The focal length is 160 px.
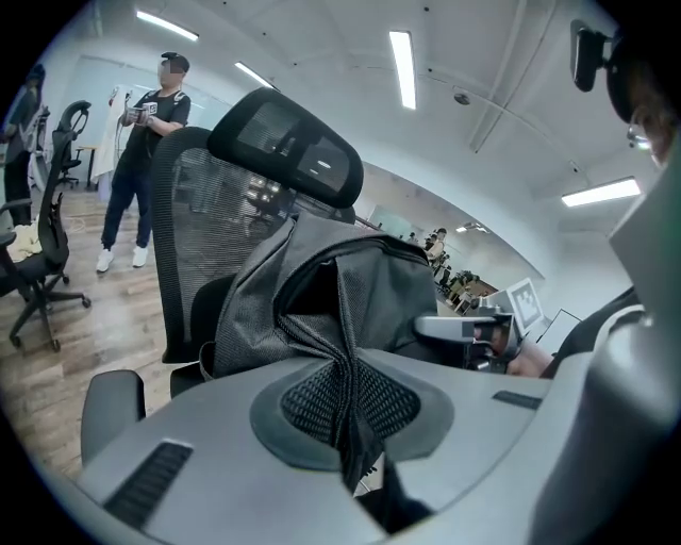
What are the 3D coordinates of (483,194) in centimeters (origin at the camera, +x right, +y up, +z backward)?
(264.9, 145.3, -228.5)

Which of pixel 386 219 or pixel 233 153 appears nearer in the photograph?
pixel 233 153

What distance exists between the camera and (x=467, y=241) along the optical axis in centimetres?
492.5

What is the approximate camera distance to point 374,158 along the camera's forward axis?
9.842 ft

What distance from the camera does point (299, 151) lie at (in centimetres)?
30.8

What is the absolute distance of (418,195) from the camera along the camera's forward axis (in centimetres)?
537.5

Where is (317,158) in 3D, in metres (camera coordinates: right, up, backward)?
(-0.061, 0.273, -0.338)

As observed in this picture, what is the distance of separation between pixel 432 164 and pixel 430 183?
1.364ft

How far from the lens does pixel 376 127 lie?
280.2 cm

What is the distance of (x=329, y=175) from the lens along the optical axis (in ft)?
1.223

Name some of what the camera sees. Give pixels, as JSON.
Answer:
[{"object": "person", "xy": [145, 159]}]

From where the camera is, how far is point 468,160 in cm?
226.0

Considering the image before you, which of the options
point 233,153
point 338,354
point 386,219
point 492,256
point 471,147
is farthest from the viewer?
point 386,219

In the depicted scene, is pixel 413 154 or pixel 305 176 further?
pixel 413 154

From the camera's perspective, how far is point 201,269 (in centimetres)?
27.8

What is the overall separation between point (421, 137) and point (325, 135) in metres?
3.636

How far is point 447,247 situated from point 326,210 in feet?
20.772

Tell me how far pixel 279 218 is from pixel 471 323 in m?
0.431
